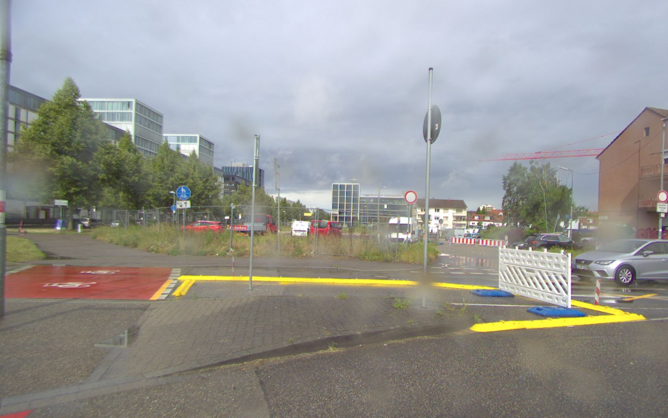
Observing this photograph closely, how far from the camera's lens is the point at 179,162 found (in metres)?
59.2

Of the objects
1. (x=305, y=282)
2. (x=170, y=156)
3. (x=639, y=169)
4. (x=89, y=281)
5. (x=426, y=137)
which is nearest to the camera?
(x=426, y=137)

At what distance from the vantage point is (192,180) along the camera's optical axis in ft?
197

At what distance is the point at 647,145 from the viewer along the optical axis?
36902mm

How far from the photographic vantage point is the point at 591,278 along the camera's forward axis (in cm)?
754

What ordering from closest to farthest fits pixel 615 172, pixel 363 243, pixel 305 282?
1. pixel 305 282
2. pixel 363 243
3. pixel 615 172

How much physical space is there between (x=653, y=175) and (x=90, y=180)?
176 ft

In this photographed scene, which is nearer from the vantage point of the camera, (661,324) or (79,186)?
(661,324)

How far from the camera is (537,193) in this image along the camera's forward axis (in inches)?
2417

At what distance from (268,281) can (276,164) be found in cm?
694

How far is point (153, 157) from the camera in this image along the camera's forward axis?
59.5 m

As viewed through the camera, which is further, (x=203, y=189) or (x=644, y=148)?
(x=203, y=189)

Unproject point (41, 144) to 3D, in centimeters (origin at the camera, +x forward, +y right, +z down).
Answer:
(3561, -2689, -568)

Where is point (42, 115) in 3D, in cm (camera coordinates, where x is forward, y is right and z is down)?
(3768, -2826, -869)

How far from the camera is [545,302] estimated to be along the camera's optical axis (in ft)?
25.6

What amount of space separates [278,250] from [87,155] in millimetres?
32080

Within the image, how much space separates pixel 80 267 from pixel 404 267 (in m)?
10.2

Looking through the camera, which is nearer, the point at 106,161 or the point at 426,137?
the point at 426,137

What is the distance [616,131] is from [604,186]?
5311 millimetres

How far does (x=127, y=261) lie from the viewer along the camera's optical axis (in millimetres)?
12771

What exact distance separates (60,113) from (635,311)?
4378cm

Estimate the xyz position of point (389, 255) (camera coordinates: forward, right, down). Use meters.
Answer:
(16.53, 2.37, 1.91)

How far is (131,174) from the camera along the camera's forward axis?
4760cm
